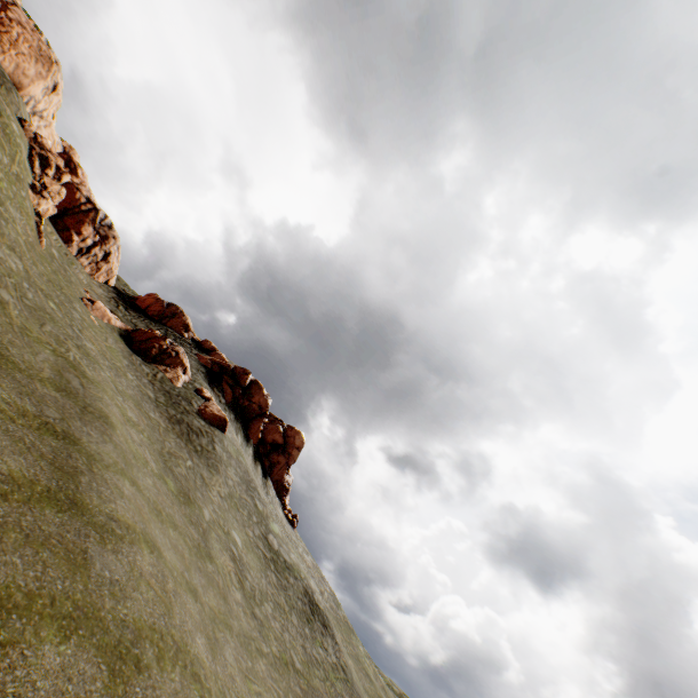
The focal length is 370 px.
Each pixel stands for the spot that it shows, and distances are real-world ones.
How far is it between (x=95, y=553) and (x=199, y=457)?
16.9 m

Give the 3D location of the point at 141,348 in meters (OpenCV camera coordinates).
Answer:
(-16.97, 0.00, 29.53)

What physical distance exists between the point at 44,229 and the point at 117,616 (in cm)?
3053

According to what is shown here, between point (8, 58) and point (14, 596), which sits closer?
point (14, 596)

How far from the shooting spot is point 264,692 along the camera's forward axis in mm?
13437

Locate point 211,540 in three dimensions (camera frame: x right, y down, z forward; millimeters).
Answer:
(-6795, 9368, 17671)

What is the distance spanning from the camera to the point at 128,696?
6418 mm

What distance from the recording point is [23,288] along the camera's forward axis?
16671mm

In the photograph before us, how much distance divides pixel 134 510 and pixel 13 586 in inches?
210

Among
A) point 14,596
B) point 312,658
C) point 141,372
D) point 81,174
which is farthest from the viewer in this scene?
point 81,174

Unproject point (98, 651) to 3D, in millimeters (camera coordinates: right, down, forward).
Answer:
(-4519, 5447, 6471)

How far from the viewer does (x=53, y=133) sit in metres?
54.8

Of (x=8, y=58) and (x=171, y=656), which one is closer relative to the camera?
(x=171, y=656)

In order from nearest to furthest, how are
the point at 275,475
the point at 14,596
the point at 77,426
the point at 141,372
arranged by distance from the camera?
the point at 14,596, the point at 77,426, the point at 141,372, the point at 275,475

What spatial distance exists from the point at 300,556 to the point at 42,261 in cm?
3387

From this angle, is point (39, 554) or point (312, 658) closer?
point (39, 554)

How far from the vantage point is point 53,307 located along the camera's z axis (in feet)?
61.6

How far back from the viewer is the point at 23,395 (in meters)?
10.8

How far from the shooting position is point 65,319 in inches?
761

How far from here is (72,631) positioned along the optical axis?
628 centimetres

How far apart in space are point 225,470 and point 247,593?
9.43 metres

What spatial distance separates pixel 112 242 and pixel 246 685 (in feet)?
132

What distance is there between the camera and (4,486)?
7.43 m
